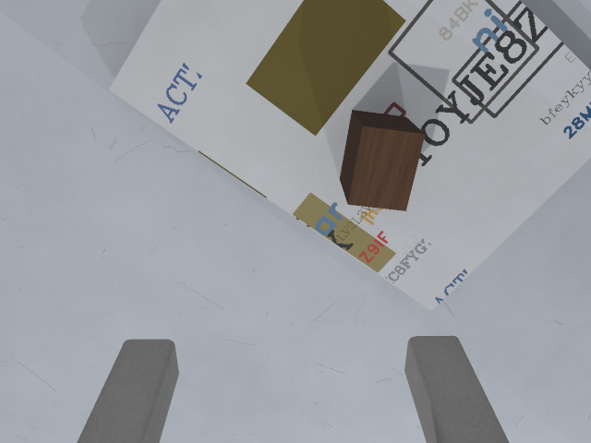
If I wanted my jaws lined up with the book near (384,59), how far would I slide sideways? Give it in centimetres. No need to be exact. 4 cm right.
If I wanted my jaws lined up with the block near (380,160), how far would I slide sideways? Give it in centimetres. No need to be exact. 3 cm right.
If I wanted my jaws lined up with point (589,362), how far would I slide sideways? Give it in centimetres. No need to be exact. 18 cm right.
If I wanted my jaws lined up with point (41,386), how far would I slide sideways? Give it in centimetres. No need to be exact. 15 cm left.
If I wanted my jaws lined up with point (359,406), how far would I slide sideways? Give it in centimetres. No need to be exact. 4 cm right.
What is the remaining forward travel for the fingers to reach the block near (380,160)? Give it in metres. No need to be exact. 0.09 m.
